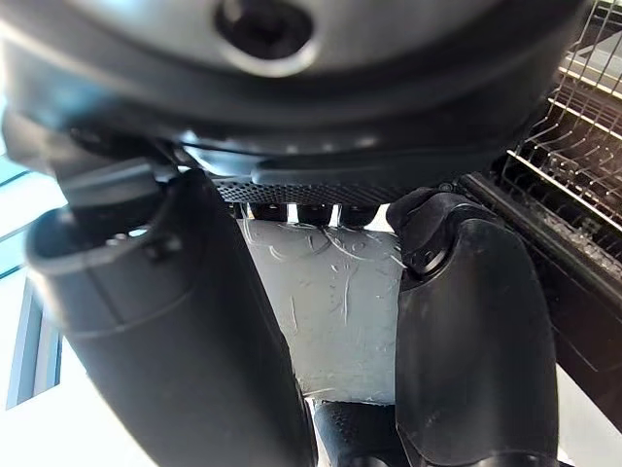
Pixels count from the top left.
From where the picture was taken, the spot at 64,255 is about 4.6 cm away.
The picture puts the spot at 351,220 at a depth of 9.8 cm.
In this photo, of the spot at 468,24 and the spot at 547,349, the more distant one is the spot at 547,349.
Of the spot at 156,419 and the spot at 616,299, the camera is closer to the spot at 156,419.
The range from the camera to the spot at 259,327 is 6.3 cm.
